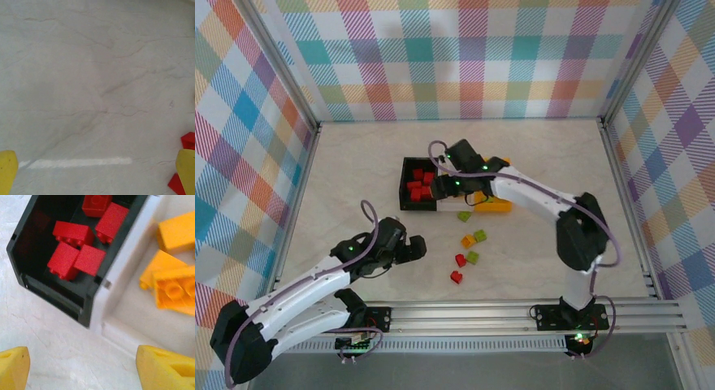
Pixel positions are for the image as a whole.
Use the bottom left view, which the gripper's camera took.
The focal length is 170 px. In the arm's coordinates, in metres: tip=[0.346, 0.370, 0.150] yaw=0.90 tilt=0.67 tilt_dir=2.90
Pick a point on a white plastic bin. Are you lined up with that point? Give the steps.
White plastic bin: at (124, 316)
Going straight down, the gripper lands at: (109, 335)
Error right in the picture ≈ 0.014 m
Error up in the picture ≈ 0.020 m
Picture right, in the arm's axes = (cos(yaw), sin(yaw)) = (cos(0.90), sin(0.90)) = (0.622, 0.783)
Picture up, in the arm's axes = (-sin(yaw), cos(yaw)) = (-0.783, 0.622)
Move = error right * picture right + error up * picture up = 0.014 * (0.622, 0.783) + 0.020 * (-0.783, 0.622) = (-0.007, 0.023) m
Goal = tip + move = (0.346, 0.370) + (-0.007, 0.023) = (0.339, 0.393) m
Distance to move = sqrt((-0.007)^2 + 0.023^2) = 0.024 m
Lined up (within 0.02 m)? 0.024 >= 0.02, so no
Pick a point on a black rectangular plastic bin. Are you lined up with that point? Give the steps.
Black rectangular plastic bin: at (51, 294)
Going straight down, the gripper lands at: (109, 335)
Error right in the picture ≈ -0.070 m
Error up in the picture ≈ 0.048 m
Picture right, in the arm's axes = (cos(yaw), sin(yaw)) = (cos(0.90), sin(0.90)) = (0.622, 0.783)
Picture up, in the arm's axes = (-sin(yaw), cos(yaw)) = (-0.783, 0.622)
Move = error right * picture right + error up * picture up = -0.070 * (0.622, 0.783) + 0.048 * (-0.783, 0.622) = (-0.081, -0.025) m
Goal = tip + move = (0.346, 0.370) + (-0.081, -0.025) = (0.265, 0.345) m
Distance to move = sqrt((-0.081)^2 + (-0.025)^2) = 0.085 m
Lined up (within 0.02 m)? 0.085 >= 0.02, so no
